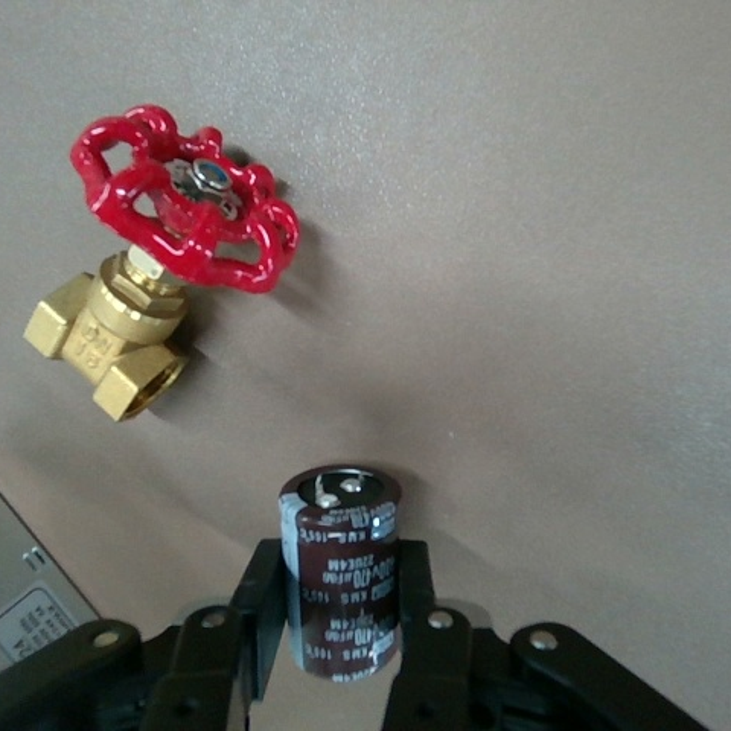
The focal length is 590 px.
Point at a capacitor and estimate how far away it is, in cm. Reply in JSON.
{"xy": [338, 571], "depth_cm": 14.0}
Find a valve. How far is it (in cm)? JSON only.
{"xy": [137, 328], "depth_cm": 14.5}
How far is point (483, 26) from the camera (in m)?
0.143
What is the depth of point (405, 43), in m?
0.146
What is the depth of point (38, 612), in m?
0.177
